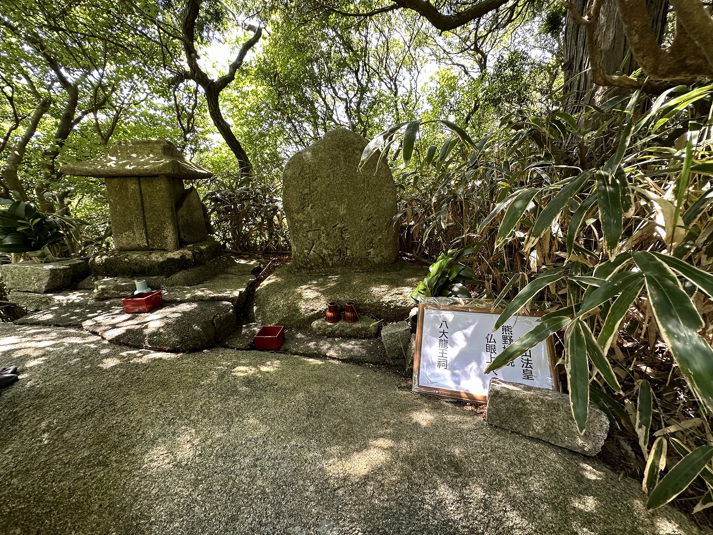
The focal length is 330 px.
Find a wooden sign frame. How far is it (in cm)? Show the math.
Location: (458, 392)
Opposite edges: (414, 355), (553, 351)
Size in the image = sqrt((553 - 414)^2 + (355 - 351)^2) = 139 px
True size ≈ 42.7 cm
Depth = focal length * true size / size in the image = 330 * 42.7 / 139 = 101.4 cm
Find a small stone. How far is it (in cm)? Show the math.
Location: (543, 417)
Opposite edges: (488, 395), (605, 438)
Size in the image = sqrt((605 - 488)^2 + (438 - 395)^2) = 125 px
True size ≈ 31.3 cm
Depth = focal length * true size / size in the image = 330 * 31.3 / 125 = 82.6 cm
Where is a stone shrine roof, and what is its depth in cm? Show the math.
Location: (140, 162)
Opposite edges: (63, 166), (206, 169)
Size in the image = sqrt((206 - 63)^2 + (169 - 166)^2) = 143 px
True size ≈ 76.0 cm
Depth = focal length * true size / size in the image = 330 * 76.0 / 143 = 175.4 cm
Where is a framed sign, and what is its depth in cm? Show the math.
Location: (473, 351)
Opposite edges: (416, 348), (553, 359)
Size in the image = sqrt((553 - 416)^2 + (359 - 348)^2) = 137 px
True size ≈ 43.3 cm
Depth = focal length * true size / size in the image = 330 * 43.3 / 137 = 104.3 cm
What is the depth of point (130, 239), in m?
1.84
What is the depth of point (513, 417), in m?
0.85
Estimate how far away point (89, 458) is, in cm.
78.3
